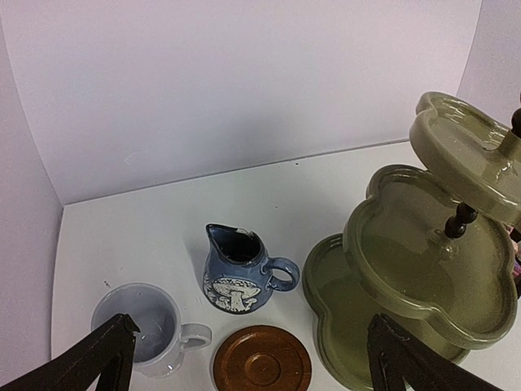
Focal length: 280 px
Swinging the camera left or right would put the mug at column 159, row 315 closer to the centre of view. Which is it?
(A) right
(B) left
Answer: B
Sweeping your eyes across from the left edge, would the mug be seen after or before the midpoint?
(A) after
(B) before
Answer: B
